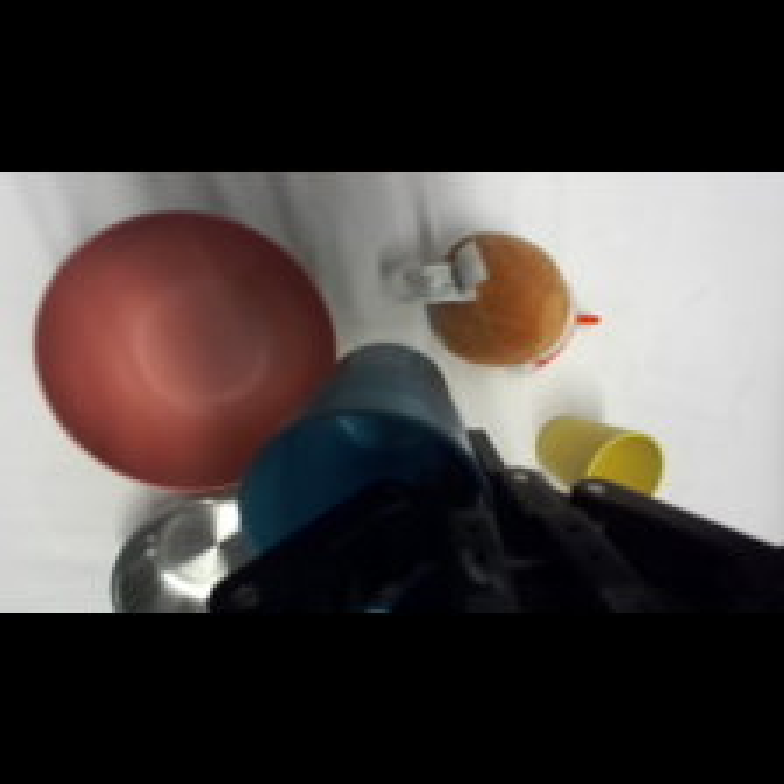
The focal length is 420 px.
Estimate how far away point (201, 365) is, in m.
0.319
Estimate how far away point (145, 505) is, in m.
0.337
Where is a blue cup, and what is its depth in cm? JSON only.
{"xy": [386, 411], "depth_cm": 11.1}
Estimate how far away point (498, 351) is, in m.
0.310
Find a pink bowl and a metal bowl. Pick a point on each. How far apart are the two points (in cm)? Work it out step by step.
Pink bowl: pixel (169, 348), depth ≈ 31.0 cm
Metal bowl: pixel (176, 558), depth ≈ 35.1 cm
Gap across the image ≈ 17.1 cm
Depth gap = 35.1 - 31.0 = 4.1 cm
Distance = sqrt(gap across the image^2 + depth gap^2) = sqrt(17.1^2 + 4.1^2) = 17.6 cm
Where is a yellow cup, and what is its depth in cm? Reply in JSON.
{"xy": [568, 449], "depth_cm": 37.7}
